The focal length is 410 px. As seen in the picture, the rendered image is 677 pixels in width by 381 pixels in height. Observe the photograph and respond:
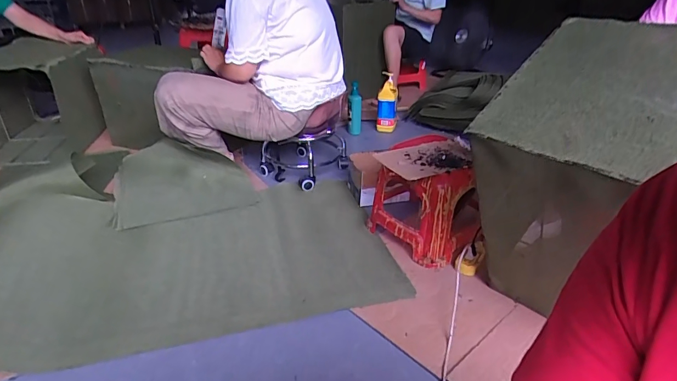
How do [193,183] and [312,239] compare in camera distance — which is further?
[193,183]

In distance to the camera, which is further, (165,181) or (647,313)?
(165,181)

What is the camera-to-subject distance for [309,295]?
1.075 m

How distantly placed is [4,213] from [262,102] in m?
0.867

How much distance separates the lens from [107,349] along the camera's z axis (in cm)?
93.4

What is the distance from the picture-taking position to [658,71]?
70.1 cm

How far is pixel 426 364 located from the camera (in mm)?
905

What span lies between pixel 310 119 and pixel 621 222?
124.8 cm

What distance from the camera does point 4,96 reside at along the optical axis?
5.937 feet

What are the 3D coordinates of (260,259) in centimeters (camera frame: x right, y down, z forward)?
(-22.1, 19.6, 117.9)

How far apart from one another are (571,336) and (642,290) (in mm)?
52

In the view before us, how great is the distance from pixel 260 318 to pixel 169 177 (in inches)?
30.03

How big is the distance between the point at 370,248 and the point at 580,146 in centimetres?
70.1

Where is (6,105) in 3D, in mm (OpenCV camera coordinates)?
(-1470, -375, 1837)

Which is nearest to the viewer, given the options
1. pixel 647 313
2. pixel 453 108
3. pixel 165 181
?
pixel 647 313

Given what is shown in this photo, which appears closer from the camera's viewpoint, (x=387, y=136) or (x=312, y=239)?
(x=312, y=239)

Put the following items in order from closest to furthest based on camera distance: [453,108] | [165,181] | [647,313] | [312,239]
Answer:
[647,313]
[312,239]
[165,181]
[453,108]

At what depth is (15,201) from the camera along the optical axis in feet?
4.299

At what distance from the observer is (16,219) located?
4.208 feet

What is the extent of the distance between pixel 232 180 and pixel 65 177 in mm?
535

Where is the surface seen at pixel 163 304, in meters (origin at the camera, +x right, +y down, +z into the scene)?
(-0.437, 0.285, 1.034)

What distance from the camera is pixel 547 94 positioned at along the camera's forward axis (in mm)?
739

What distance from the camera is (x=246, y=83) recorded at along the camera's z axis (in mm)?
1374
